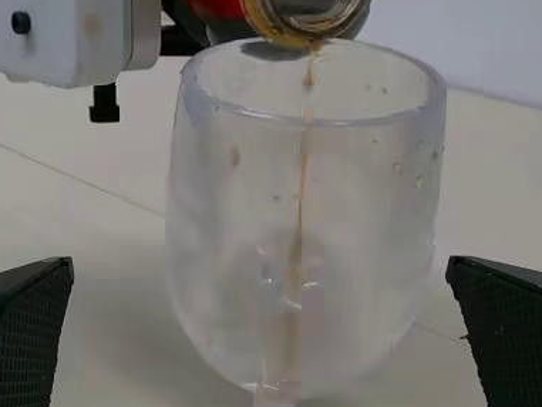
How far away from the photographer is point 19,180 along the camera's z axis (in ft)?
1.382

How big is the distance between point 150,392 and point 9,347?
212mm

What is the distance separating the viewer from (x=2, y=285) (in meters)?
0.076

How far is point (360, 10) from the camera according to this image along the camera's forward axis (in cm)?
14.5

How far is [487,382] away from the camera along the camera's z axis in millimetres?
94

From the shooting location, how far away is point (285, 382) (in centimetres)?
16.8

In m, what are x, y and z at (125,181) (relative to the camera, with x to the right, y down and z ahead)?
(-0.112, -0.017, 0.431)

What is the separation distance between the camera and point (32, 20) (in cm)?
13.7

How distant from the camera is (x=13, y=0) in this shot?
0.456 ft

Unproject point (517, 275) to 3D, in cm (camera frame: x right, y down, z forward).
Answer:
(3.7, 1.1, 8.9)

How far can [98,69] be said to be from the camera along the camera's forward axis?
0.135m

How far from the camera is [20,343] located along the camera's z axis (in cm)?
7.3

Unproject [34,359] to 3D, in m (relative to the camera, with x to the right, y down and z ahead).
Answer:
(-0.034, 0.023, 0.078)
